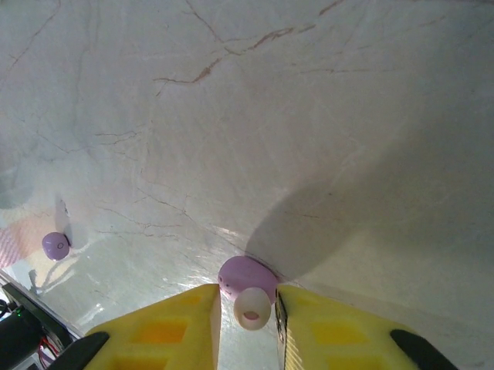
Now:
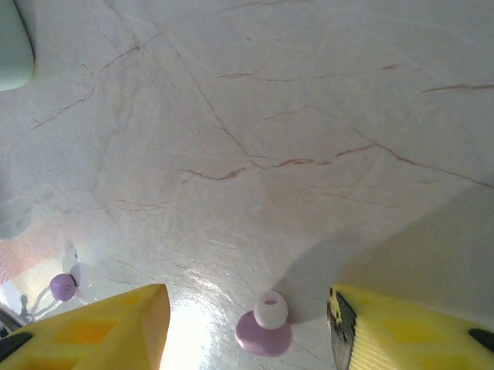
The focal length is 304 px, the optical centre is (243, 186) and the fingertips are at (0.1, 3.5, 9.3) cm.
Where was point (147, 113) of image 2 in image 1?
[115, 16]
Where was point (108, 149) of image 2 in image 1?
[82, 73]
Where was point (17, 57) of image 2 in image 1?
out of view
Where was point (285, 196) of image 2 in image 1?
[264, 85]
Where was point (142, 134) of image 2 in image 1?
[113, 44]
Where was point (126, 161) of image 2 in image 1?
[101, 83]
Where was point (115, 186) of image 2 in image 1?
[92, 117]
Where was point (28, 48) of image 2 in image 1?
out of view
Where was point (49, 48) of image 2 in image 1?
out of view
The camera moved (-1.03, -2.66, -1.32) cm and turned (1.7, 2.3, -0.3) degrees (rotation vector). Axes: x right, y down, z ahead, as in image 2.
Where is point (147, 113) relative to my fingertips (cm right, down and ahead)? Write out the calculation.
Same point in image 1: (115, 16)
Lens distortion: small
With the camera's turn undone = (115, 16) rotated by (-1.7, -2.3, 0.3) degrees = (103, 24)
Parallax in y = 24 - 113 = -89 px
Pixels from centre = 24 - 186 = -162 px
Depth = (focal length × move down - pixels from centre × move ahead) / parallax = (304 × (-2.66) - (-162) × (-1.32)) / (-89) = (-808.64 - 213.84) / (-89) = -1022.48 / (-89) = 11.5 cm
Right of the camera = (x - centre x) × depth / focal length = (147 - 243) × 11.5 / 304 = -3.6 cm
Down from the camera = (y - centre y) × depth / focal length = (113 - 186) × 11.5 / 304 = -2.8 cm
From the fingertips = (right, down, depth) - fingertips = (-3.6, -2.8, 11.5) - (0.1, 3.5, 9.3) = (-3.7, -6.3, 2.2) cm
Would the fingertips close on that exact spot? no
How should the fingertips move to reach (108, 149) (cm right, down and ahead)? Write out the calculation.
Same point in image 1: (82, 73)
Lens distortion: small
With the camera's turn undone = (82, 73) rotated by (-1.7, -2.3, 0.3) degrees = (68, 80)
Parallax in y = 80 - 149 = -69 px
Pixels from centre = 80 - 186 = -106 px
Depth = (focal length × move down - pixels from centre × move ahead) / parallax = (304 × (-2.66) - (-106) × (-1.32)) / (-69) = (-808.64 - 139.92) / (-69) = -948.56 / (-69) = 13.7 cm
Right of the camera = (x - centre x) × depth / focal length = (108 - 243) × 13.7 / 304 = -6.1 cm
Down from the camera = (y - centre y) × depth / focal length = (149 - 186) × 13.7 / 304 = -1.7 cm
From the fingertips = (right, down, depth) - fingertips = (-6.1, -1.7, 13.7) - (0.1, 3.5, 9.3) = (-6.2, -5.2, 4.4) cm
Would the fingertips close on that exact spot? no
